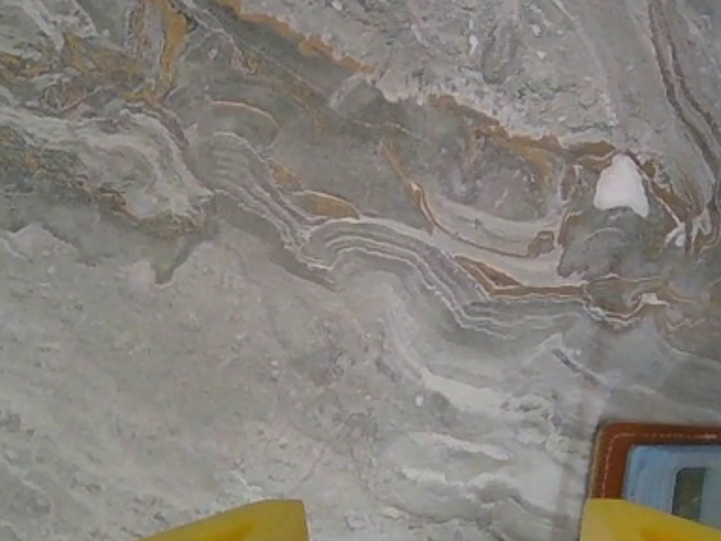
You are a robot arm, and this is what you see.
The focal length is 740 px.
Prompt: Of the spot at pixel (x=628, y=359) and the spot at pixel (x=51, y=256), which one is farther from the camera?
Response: The spot at pixel (x=628, y=359)

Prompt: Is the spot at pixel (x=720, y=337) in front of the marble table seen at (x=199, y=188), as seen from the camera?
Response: Nope

